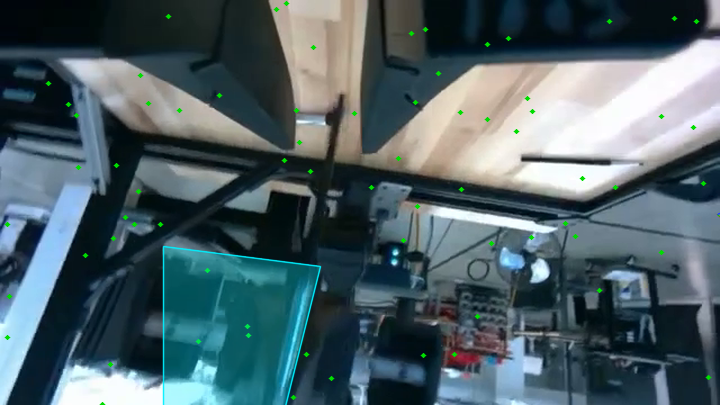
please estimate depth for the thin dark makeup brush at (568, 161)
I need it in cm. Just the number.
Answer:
46
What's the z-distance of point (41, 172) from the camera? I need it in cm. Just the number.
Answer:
314
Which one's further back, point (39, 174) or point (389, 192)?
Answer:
point (39, 174)
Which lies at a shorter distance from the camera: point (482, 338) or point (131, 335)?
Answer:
point (131, 335)
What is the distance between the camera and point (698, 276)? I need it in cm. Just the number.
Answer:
369
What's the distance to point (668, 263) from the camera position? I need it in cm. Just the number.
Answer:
351
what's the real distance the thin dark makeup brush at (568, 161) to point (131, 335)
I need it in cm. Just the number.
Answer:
49
